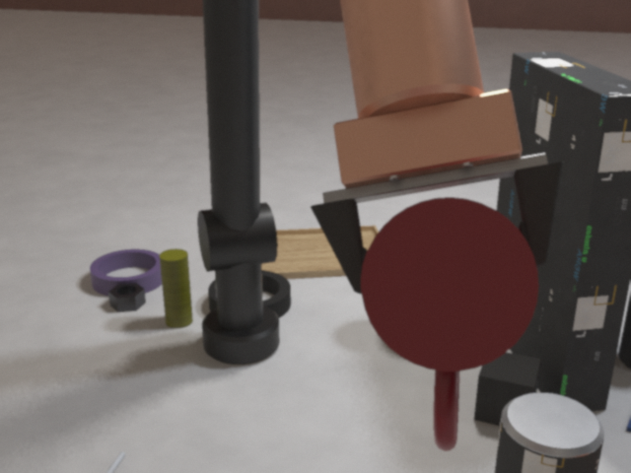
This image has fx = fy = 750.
In this photo, of the cylinder at (175,288) and the box at (587,219), the one closer to the camera is the box.
From the viewpoint, the cube at (504,384) is farther than the point at (433,112) by approximately 35.7 cm.
The scene depth at the point at (490,422) is 72.9 cm.
The depth of the point at (260,70) is 228.3 cm.
The point at (507,258) is at a depth of 30.4 cm.
